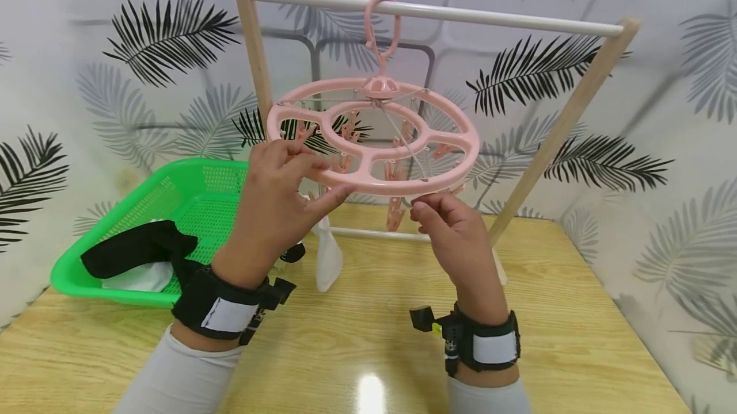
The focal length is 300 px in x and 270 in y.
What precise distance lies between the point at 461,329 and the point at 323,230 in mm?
206

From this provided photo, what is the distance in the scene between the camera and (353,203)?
28.72 inches

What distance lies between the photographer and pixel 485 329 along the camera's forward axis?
0.986 feet

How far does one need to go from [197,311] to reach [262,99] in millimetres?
301

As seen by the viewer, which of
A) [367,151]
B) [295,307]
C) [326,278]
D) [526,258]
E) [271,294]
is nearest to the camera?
[271,294]

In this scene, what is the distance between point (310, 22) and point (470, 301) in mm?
482

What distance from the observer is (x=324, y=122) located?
410 mm

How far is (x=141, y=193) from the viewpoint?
0.566 m

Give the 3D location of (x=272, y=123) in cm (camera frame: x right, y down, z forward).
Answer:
(-12.4, -12.3, 39.0)

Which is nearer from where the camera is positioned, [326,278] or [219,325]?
[219,325]

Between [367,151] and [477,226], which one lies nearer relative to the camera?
[477,226]

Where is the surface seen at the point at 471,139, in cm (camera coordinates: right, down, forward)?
(14.2, -10.3, 40.5)

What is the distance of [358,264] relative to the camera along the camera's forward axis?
579mm

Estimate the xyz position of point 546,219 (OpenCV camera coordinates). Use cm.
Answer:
(44.7, 3.2, 73.9)

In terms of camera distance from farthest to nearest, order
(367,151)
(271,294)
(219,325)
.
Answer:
(367,151)
(271,294)
(219,325)

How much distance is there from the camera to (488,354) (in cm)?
30.1

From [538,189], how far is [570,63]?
32.2 centimetres

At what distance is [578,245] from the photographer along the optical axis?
667 millimetres

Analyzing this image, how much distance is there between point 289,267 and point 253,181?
0.324 meters

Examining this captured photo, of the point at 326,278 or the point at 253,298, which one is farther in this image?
the point at 326,278

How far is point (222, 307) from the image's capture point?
25.8 cm

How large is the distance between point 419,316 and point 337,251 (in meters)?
0.171

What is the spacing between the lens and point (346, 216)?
71.2cm
